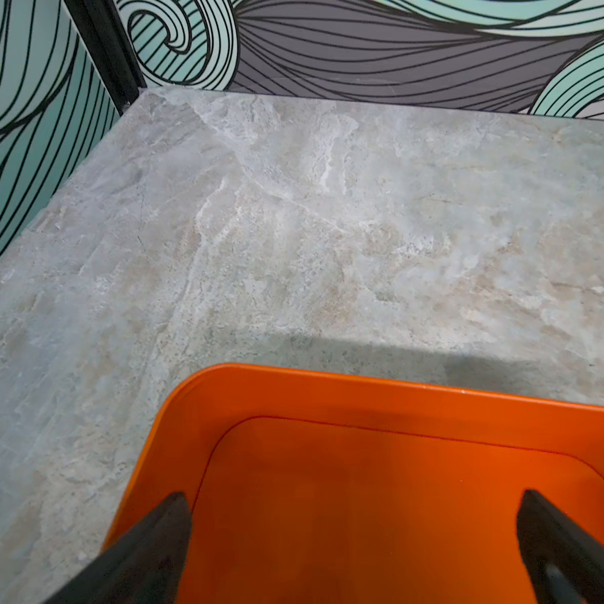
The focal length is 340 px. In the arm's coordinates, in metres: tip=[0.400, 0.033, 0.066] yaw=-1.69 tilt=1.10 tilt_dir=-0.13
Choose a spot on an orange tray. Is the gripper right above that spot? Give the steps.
Orange tray: at (355, 485)
Where the gripper would land: (348, 531)
Error right in the picture ≈ 0.003 m
Error up in the picture ≈ 0.015 m
Picture right, in the arm's axes = (cos(yaw), sin(yaw)) = (cos(-1.69), sin(-1.69)) = (-0.119, -0.993)
Picture up, in the arm's axes = (-sin(yaw), cos(yaw)) = (0.993, -0.119)
Move = error right * picture right + error up * picture up = 0.003 * (-0.119, -0.993) + 0.015 * (0.993, -0.119) = (0.015, -0.005) m
New position = tip + move = (0.400, 0.033) + (0.015, -0.005) = (0.415, 0.028) m
Distance to move = sqrt(0.015^2 + (-0.005)^2) = 0.016 m
Lined up (within 0.02 m)? 0.016 < 0.02, so yes
